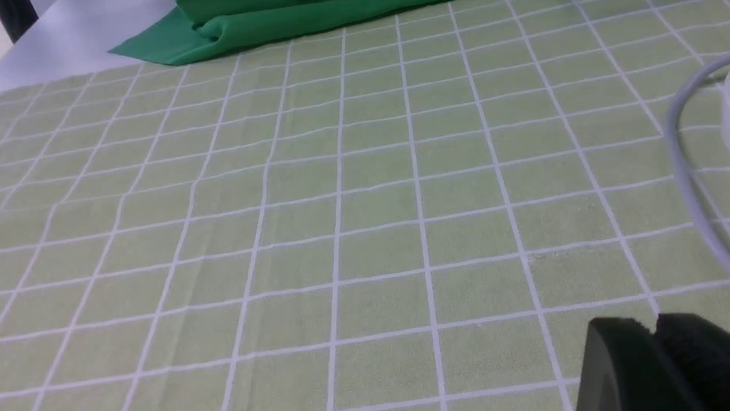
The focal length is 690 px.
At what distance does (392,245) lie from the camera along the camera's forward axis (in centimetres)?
36.0

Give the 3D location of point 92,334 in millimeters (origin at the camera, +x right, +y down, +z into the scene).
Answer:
(-139, 66, 359)

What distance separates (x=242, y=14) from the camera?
0.625 metres

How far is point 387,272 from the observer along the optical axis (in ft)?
1.134

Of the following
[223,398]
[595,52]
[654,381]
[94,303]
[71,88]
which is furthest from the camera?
[71,88]

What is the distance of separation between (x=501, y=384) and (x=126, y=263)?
9.04 inches

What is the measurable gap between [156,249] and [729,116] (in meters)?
0.321

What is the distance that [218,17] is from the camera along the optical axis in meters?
0.606

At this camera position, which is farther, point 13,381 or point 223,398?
point 13,381

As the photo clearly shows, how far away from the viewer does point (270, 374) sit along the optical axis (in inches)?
12.22

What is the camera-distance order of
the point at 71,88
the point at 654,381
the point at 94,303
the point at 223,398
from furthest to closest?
the point at 71,88 → the point at 94,303 → the point at 223,398 → the point at 654,381

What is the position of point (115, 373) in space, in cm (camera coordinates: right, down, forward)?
(-11.8, 8.0, 33.3)

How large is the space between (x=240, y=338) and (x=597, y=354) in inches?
9.58

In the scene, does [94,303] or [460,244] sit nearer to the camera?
[460,244]

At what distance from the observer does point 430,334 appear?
0.307 m

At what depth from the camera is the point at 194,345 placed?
1.104 ft

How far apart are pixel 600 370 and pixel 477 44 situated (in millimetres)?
438

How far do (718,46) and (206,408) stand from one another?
14.96 inches

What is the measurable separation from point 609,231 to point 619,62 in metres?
0.170

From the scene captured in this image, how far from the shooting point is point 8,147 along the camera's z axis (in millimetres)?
553

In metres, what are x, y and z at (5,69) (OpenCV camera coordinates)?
(-0.357, -0.136, 0.697)

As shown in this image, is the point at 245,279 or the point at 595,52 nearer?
the point at 245,279

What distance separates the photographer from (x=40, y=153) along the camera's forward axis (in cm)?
53.4
